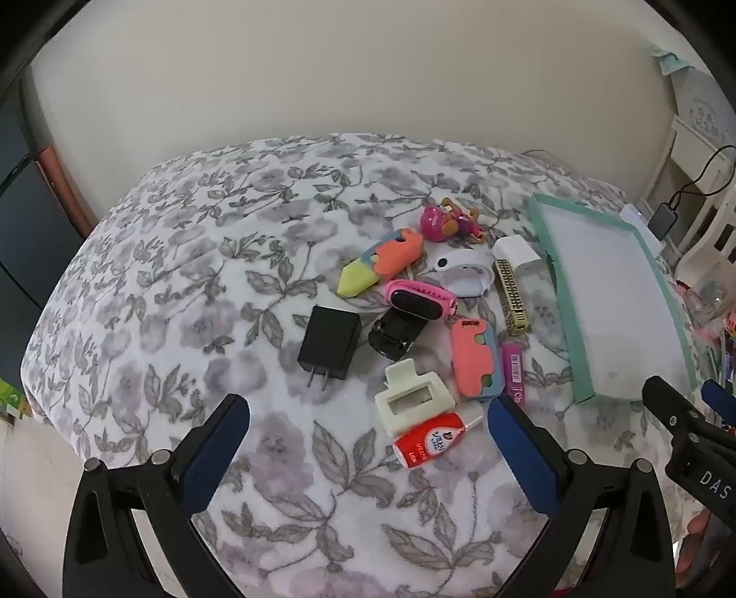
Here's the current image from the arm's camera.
Operator: Is it the case that the spot at (347,352) lies farther from the camera than the spot at (386,228)? Reply YES or NO.
Robot: NO
Operator: Out of the spot at (491,464) and the spot at (273,224), which one is the farther away?
Robot: spot at (273,224)
Operator: What distance separates the spot at (536,306) from the camera (inches)?
Robot: 10.5
